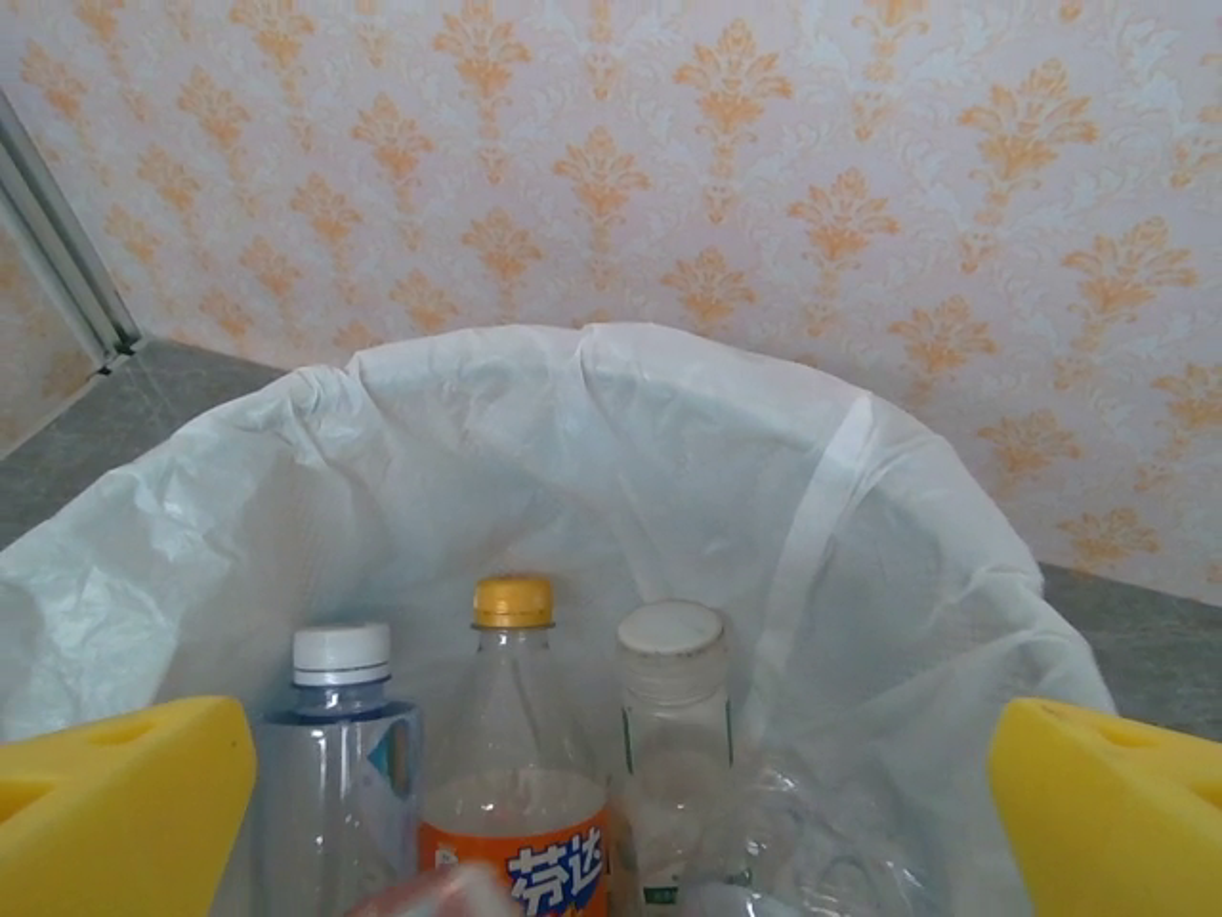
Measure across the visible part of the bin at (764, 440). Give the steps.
True size ≈ 24.7 cm
Edges: (95, 484), (1109, 698)
Size in the image = √((1109 - 95)² + (698 - 484)²) = 1036 px
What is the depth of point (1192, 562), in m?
0.48
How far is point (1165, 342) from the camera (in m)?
0.39
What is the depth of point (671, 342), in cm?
22.7
